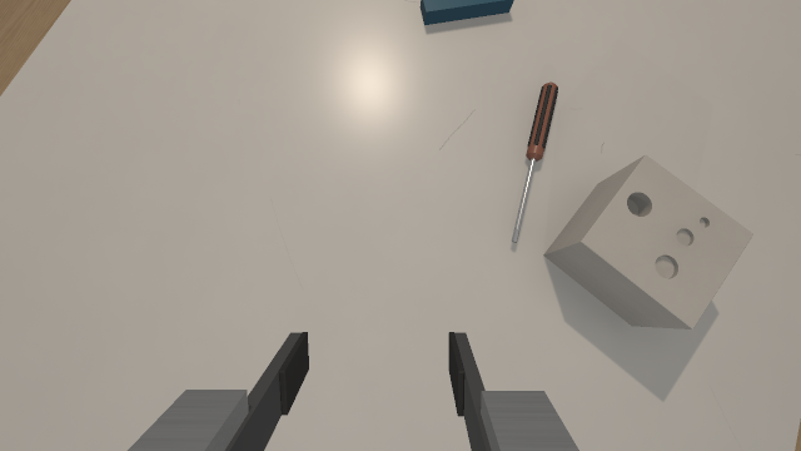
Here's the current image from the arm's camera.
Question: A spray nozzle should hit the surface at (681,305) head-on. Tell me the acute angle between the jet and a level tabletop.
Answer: ~90°.

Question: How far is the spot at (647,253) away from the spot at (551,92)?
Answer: ~15 centimetres.

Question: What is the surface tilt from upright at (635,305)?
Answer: ~0°.

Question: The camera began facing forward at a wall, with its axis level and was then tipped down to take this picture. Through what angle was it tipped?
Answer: ~77°.

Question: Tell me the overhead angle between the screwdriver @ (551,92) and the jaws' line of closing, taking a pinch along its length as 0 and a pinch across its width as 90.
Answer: ~73°.

